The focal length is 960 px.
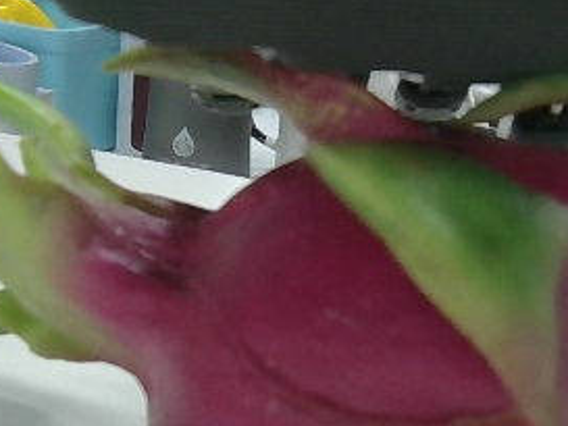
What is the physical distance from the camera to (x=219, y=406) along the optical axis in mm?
134

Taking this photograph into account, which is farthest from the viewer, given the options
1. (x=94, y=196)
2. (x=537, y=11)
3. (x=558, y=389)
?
(x=94, y=196)

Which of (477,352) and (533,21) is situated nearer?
(533,21)

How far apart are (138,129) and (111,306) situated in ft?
2.022

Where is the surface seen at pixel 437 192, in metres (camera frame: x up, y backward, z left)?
(0.002, -0.107, -0.017)

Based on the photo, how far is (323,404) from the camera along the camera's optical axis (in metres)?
0.127

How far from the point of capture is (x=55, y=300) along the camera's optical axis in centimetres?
15.4

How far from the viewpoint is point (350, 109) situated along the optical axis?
0.119m

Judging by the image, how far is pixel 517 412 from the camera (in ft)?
0.393

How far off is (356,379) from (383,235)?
26 millimetres

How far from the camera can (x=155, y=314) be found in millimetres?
145

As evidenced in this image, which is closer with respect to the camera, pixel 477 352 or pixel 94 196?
pixel 477 352

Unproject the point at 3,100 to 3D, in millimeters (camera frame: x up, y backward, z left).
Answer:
(20, -181, 51)

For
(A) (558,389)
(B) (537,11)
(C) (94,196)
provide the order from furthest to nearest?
1. (C) (94,196)
2. (A) (558,389)
3. (B) (537,11)

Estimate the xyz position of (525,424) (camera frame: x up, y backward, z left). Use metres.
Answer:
(-0.027, -0.119, -0.031)

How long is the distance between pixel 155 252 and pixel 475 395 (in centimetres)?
5.7

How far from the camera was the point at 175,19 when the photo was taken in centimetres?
9.4

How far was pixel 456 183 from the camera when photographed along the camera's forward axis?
108 millimetres

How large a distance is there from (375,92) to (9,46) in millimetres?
600

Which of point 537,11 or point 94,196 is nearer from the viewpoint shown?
point 537,11

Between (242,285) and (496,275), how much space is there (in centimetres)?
4.2

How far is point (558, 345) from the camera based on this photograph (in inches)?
4.33

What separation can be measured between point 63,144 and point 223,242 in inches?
1.79
